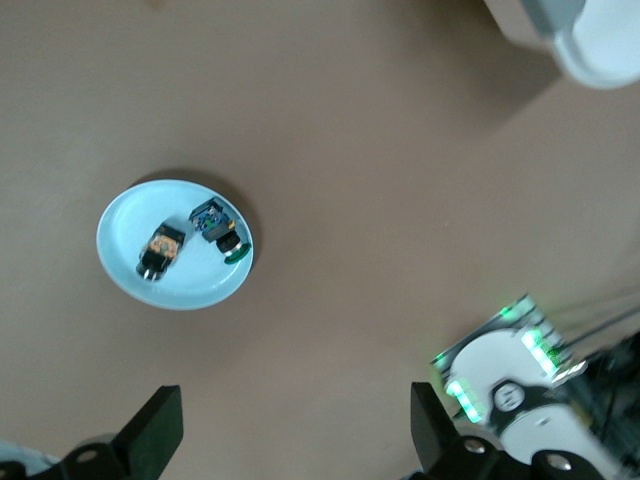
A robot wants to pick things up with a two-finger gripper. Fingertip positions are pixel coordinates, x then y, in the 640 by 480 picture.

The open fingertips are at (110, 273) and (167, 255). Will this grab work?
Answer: No

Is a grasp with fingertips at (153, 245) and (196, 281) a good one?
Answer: No

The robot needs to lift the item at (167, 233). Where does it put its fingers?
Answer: [[137, 237], [182, 259]]

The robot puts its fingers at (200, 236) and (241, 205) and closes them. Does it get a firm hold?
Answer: Yes

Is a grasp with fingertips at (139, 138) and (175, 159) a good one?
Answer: No

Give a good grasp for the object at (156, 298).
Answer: [[197, 233], [261, 254]]

